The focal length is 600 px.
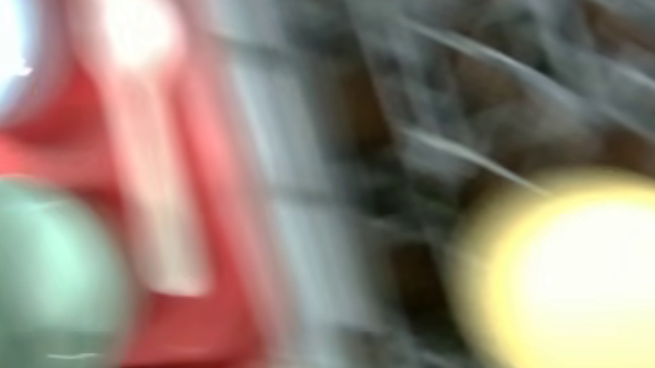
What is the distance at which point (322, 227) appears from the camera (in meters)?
0.209

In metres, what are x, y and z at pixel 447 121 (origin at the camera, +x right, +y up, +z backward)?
(0.049, 0.026, -0.257)

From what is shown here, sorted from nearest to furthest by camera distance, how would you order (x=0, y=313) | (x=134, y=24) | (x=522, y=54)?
(x=522, y=54), (x=134, y=24), (x=0, y=313)

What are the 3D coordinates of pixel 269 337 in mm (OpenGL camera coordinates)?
(-28, -74, -285)

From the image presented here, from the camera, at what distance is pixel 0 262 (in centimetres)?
30.1

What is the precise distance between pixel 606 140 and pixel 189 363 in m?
0.215

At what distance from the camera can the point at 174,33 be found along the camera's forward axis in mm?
282

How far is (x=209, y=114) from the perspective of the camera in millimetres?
286

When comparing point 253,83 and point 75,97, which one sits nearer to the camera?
point 253,83

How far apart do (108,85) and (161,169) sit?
0.054 m

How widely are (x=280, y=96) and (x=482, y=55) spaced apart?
0.305 feet

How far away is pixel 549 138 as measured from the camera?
24.9 cm

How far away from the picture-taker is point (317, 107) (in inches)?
10.68

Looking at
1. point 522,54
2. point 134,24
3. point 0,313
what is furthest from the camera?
point 0,313

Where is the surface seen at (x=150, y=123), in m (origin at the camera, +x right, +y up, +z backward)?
(-0.088, 0.030, -0.288)

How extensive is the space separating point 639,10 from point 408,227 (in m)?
0.121

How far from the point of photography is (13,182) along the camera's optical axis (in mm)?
276

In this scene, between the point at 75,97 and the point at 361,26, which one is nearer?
the point at 361,26

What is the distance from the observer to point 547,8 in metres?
0.244

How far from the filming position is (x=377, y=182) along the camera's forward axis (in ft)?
0.873

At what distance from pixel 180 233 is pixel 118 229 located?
3.9 centimetres

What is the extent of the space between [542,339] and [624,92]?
0.136 metres

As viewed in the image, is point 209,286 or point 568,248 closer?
point 568,248
